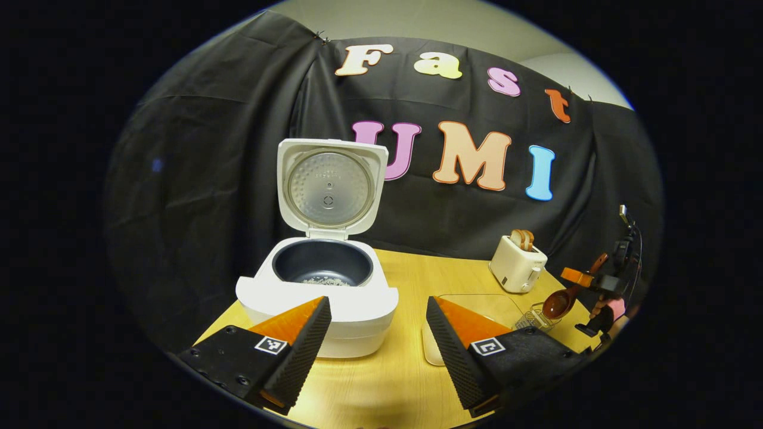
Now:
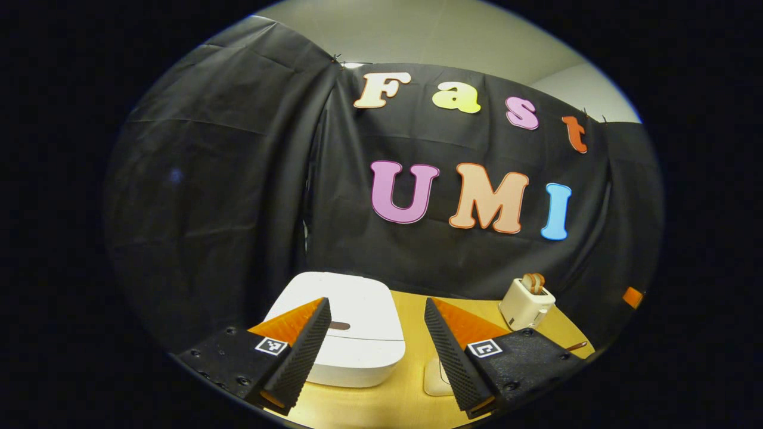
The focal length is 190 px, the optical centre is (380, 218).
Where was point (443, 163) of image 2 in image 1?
[424, 121]
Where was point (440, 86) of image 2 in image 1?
[422, 55]
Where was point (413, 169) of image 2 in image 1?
[395, 127]
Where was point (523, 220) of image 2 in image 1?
[507, 178]
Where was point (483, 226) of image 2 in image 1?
[467, 181]
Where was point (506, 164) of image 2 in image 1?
[488, 124]
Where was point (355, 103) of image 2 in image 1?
[336, 72]
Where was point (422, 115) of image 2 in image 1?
[404, 79]
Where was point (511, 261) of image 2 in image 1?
[498, 218]
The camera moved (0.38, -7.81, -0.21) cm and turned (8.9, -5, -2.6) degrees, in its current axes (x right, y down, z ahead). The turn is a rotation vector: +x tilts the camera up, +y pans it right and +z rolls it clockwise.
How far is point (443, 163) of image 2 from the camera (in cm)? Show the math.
In image 1: (424, 121)
Lens distortion: too large to triangulate
Estimated depth ~ 75.9 cm
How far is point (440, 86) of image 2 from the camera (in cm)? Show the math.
In image 1: (422, 55)
Lens distortion: too large to triangulate
Estimated depth ~ 72.8 cm
